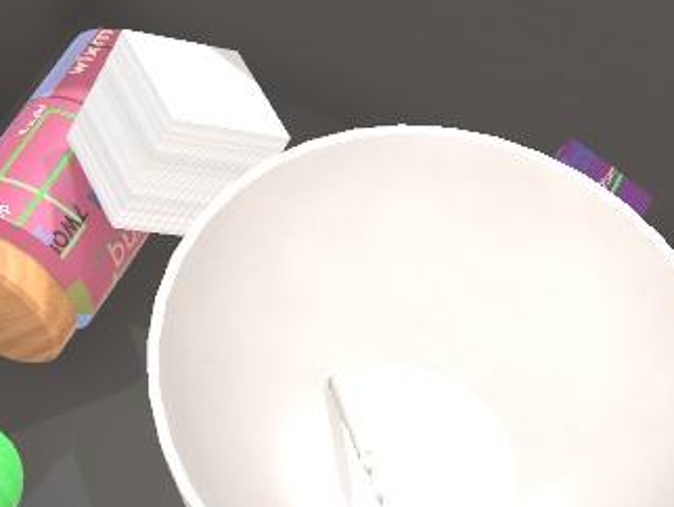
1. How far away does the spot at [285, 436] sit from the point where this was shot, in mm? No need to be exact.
About 601 mm
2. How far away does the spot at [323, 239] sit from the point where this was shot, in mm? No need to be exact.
About 612 mm
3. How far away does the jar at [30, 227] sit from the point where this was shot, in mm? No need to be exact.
About 701 mm
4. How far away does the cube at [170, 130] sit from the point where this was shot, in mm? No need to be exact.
About 666 mm
